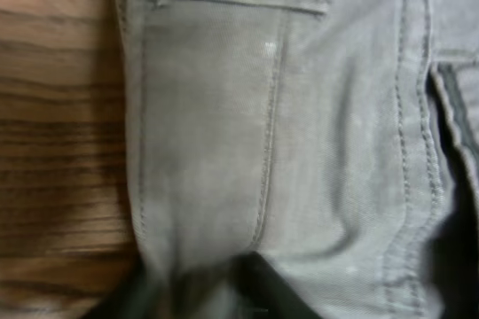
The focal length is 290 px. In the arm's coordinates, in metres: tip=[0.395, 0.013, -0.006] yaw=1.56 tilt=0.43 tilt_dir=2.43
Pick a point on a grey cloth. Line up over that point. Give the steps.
Grey cloth: pixel (289, 164)
Spot straight below the gripper: (197, 252)
Offset right in the image ≈ 0.038 m
Offset up in the image ≈ 0.029 m
Image right, in the arm's axes = (cos(yaw), sin(yaw)) = (cos(1.56), sin(1.56)) = (0.011, 1.000)
Image up, in the arm's axes = (-sin(yaw), cos(yaw)) = (-1.000, 0.011)
Move = offset right × image right + offset up × image up = 0.038 × (0.011, 1.000) + 0.029 × (-1.000, 0.011) = (-0.029, 0.038) m
Goal = tip + move = (0.395, 0.013) + (-0.029, 0.038) = (0.366, 0.051) m
Length of the move = √((-0.029)² + 0.038²) = 0.048 m
Lined up already (within 0.02 m)? 0.048 ≥ 0.02, so no
